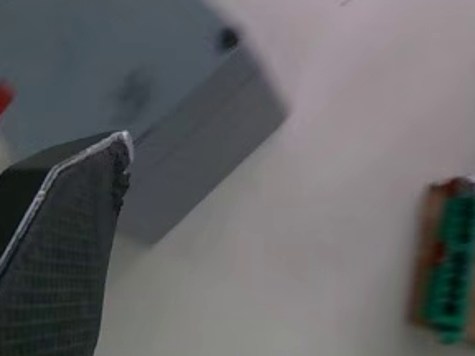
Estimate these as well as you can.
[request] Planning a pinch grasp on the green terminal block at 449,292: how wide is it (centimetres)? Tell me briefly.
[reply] 1.2 cm wide.
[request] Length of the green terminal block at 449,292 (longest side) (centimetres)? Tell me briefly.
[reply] Maybe 4.7 cm.
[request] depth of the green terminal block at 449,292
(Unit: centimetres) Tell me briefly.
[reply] Maybe 18.5 cm.
